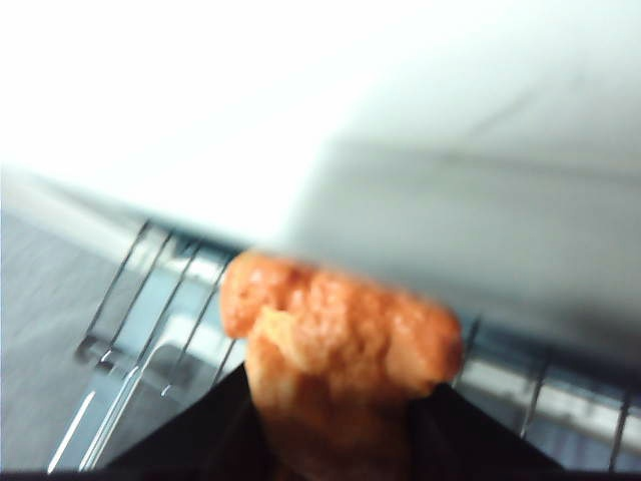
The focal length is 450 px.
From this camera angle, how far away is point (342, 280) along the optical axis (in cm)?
7.9

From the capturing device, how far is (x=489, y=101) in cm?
6.2

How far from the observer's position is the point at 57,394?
333 millimetres

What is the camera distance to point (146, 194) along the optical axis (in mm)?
147

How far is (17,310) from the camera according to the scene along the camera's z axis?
398 millimetres

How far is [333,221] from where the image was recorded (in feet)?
0.294

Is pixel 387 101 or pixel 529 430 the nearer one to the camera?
pixel 387 101

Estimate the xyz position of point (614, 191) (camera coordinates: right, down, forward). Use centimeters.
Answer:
(4.2, -0.7, 6.7)

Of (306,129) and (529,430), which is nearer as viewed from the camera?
(306,129)

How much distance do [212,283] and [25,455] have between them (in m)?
0.205

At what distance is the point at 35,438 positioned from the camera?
0.324 meters

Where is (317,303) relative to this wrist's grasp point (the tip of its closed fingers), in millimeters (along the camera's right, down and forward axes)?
(-3, -18, -43)

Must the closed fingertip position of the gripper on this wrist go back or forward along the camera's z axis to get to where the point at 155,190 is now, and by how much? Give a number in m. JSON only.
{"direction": "forward", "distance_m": 0.021}

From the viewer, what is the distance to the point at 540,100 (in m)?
0.061

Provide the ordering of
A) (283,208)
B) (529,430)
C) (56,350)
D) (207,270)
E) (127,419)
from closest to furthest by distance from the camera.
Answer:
(283,208) < (529,430) < (207,270) < (127,419) < (56,350)

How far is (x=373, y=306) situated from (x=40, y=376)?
1.200 feet

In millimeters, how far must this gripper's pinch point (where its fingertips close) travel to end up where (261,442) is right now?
34

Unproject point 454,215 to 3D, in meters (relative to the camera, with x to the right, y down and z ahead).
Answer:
(0.021, -0.004, 0.077)

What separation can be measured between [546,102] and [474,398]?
0.506 ft

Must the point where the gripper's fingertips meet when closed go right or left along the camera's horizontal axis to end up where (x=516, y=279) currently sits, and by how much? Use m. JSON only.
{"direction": "right", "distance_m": 0.032}

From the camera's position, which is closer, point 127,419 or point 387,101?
point 387,101

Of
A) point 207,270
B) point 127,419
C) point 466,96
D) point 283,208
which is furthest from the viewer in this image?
point 127,419

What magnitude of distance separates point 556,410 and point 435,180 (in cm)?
14.1

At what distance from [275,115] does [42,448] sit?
34.8 cm

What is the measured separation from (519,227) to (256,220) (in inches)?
2.14

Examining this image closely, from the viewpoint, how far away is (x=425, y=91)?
66mm

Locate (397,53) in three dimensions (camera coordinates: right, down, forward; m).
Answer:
(0.010, -0.026, 0.065)
